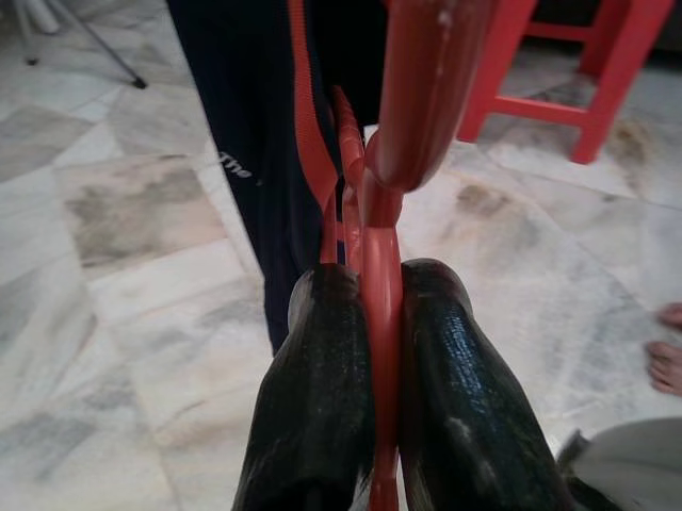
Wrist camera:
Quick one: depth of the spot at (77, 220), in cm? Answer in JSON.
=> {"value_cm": 102.5}
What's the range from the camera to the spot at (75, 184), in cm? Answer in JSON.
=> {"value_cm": 108.4}
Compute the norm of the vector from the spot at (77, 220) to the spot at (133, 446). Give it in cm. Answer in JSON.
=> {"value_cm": 56.0}
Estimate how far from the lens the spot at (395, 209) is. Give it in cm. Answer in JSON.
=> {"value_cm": 8.2}
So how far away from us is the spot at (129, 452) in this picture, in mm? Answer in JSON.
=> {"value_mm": 769}
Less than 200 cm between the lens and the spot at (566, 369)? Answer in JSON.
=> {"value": true}
